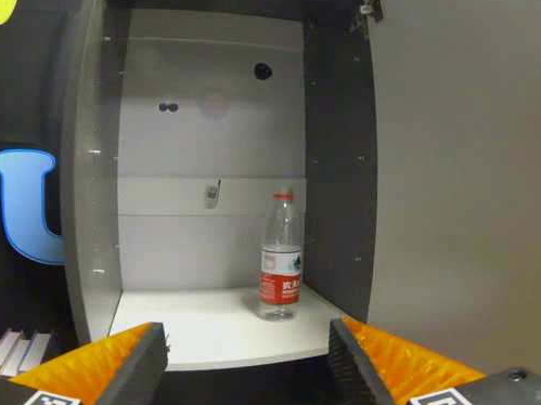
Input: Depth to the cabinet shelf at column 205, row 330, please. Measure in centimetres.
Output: 47.7 centimetres
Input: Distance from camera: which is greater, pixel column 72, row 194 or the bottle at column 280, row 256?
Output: The bottle at column 280, row 256
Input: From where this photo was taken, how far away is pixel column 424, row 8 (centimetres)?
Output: 30.7 centimetres
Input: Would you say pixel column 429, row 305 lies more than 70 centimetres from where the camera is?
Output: No
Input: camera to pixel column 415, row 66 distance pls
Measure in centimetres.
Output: 34.3 centimetres
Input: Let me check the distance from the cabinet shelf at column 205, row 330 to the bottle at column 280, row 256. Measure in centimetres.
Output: 17.0 centimetres
